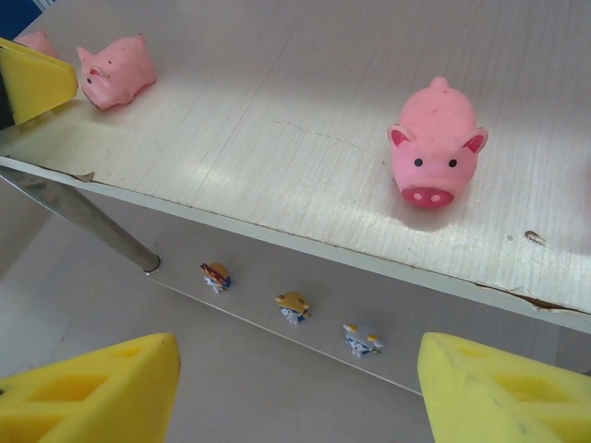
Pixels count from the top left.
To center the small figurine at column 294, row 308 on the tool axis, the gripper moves 0.3cm left and 18.6cm down.
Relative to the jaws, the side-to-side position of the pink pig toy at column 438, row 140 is 4.8cm right.
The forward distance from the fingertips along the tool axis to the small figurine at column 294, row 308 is 23.7cm.
